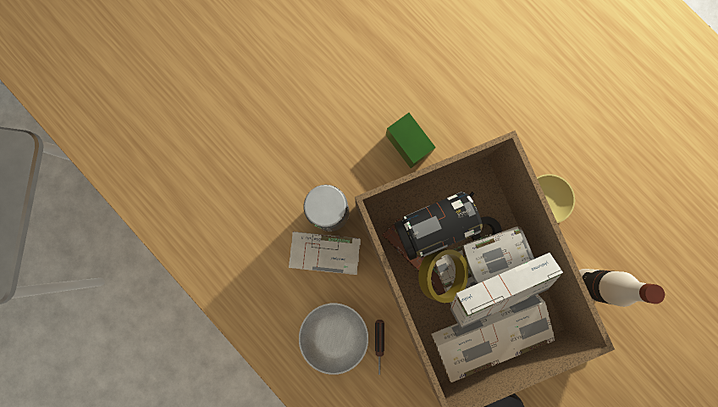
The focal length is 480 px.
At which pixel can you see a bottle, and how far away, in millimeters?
[620, 288], 814 millimeters

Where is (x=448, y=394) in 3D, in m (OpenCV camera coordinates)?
(0.162, 0.347, 0.881)

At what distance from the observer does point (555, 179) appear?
38.51 inches

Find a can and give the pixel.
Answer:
(497, 253)

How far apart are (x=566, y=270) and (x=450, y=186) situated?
27.6 centimetres

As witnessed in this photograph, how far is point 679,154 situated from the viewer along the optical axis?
3.293 feet

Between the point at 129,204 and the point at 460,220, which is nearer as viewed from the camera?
the point at 460,220

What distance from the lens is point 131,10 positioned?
3.397 feet

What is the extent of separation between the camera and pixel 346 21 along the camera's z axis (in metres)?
1.032

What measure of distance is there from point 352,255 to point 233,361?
918 millimetres

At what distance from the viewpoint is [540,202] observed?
0.828 metres

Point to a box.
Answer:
[324,253]

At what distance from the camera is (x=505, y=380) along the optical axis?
32.92 inches

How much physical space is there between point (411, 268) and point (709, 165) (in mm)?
652

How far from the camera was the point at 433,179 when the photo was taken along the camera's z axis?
0.997 metres

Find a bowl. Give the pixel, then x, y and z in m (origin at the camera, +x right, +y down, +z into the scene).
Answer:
(333, 338), at (-0.052, 0.269, 0.966)

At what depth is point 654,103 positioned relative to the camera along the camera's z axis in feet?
3.327

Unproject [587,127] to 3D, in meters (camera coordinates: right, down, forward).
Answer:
(0.476, -0.158, 1.010)

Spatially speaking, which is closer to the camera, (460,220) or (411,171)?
(460,220)

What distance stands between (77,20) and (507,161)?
940 millimetres
